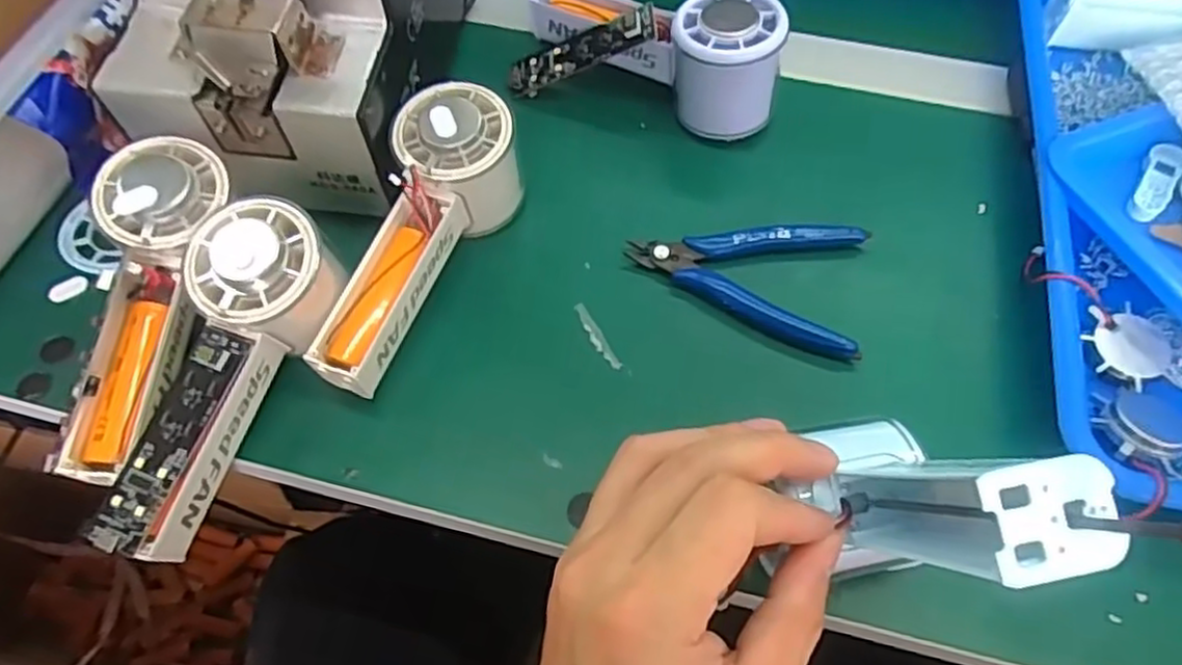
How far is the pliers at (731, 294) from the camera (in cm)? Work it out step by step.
Edge pixels: (627, 245), (860, 357)
Actual size across the line of sight ≈ 12.9 cm
Apparent size = sqrt((860 - 627)^2 + (357 - 245)^2) = 259 px
Focal length ≈ 750 px
Depth = focal length * actual size / apparent size = 750 * 12.9 / 259 = 37.4 cm
